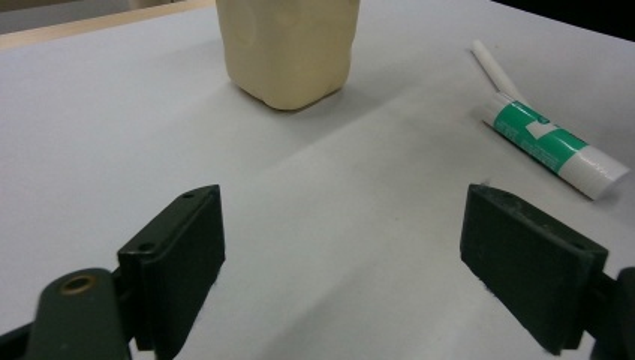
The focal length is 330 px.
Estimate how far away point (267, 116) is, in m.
0.253
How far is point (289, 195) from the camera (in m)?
0.196
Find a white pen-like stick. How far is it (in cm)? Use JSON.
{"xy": [500, 80], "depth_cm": 30.5}
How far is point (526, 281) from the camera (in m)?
0.076
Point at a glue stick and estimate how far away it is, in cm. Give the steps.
Position in the image: (575, 161)
Opposite edges: (542, 162), (562, 129)
Size in the image = √((562 − 542)² + (162 − 129)²) = 39 px
Real size ≈ 2.5 cm
Depth = focal length × real size ÷ size in the image = 330 × 2.5 ÷ 39 = 21.2 cm
